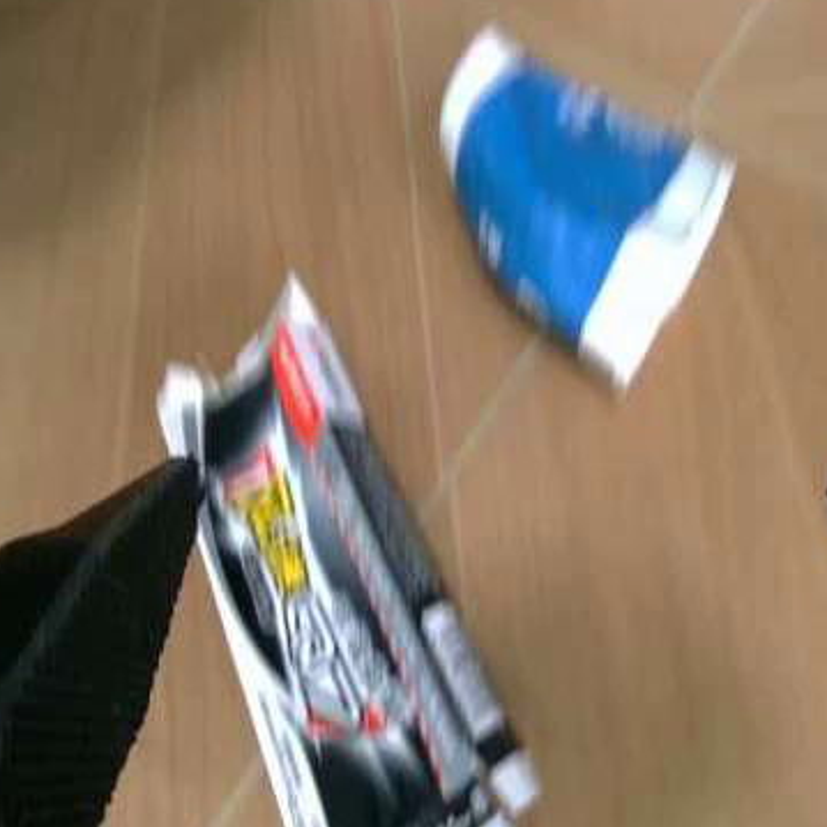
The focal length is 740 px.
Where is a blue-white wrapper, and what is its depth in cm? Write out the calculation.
Pixel: (579, 196)
Edge pixels: (440, 144), (691, 282)
Size in pixels = √((691 - 440)² + (282 - 144)²) = 286 px
Real size ≈ 11.8 cm
Distance from the camera = focal length × real size / size in pixels = 740 × 11.8 / 286 = 30.5 cm
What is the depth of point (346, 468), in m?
0.298
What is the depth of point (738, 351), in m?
0.338
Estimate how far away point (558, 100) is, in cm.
32.8
